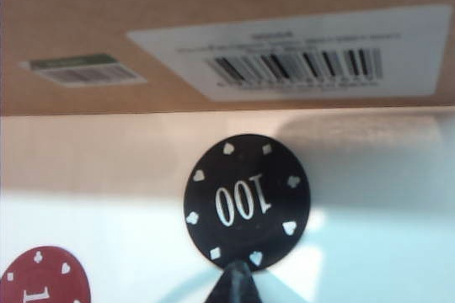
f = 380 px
(1) What is the true 3D distance from the rectangular box near (414, 12) to the black chip near (247, 195)? Answer in a sentence.
Solution: The distance separating the rectangular box near (414, 12) and the black chip near (247, 195) is roughly 2.8 inches.
(2) Set the gripper width for the black chip near (247, 195): how wide is it? Tell me briefly.
Solution: The black chip near (247, 195) is approximately 1.5 inches in width.
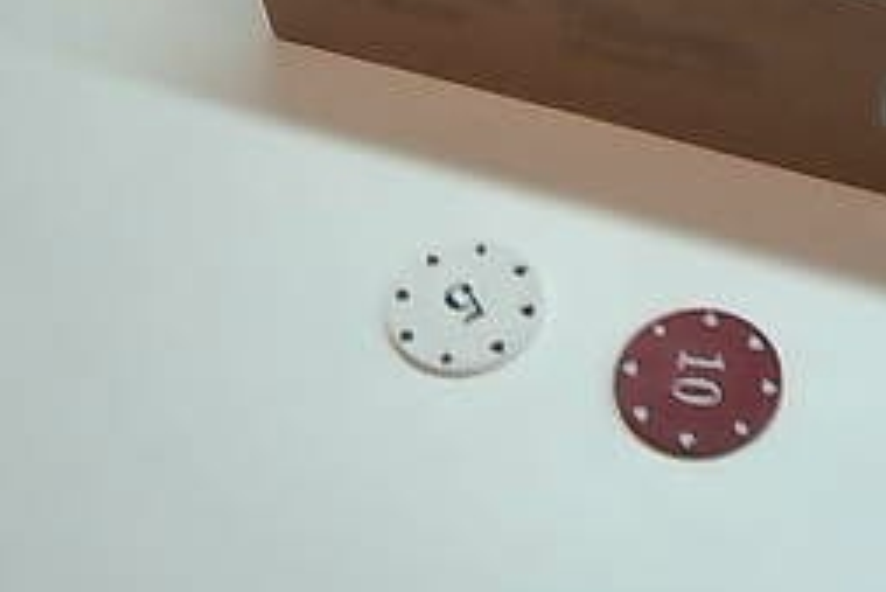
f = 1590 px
(3) Set the gripper width for the dark red chip near (702, 369): how wide is it? Answer in a sentence.
Solution: The dark red chip near (702, 369) is approximately 1.5 inches in width.
